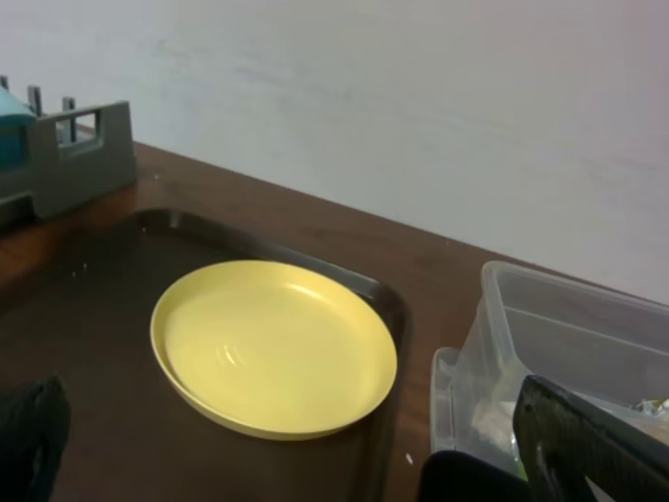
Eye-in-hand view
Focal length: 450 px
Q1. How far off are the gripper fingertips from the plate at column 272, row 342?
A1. 26.5 cm

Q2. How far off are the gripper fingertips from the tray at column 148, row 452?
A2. 20.1 cm

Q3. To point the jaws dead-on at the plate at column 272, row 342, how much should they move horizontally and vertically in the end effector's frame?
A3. 1.2 cm left / 14.4 cm down

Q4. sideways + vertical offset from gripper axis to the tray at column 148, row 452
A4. 8.0 cm left / 14.4 cm down

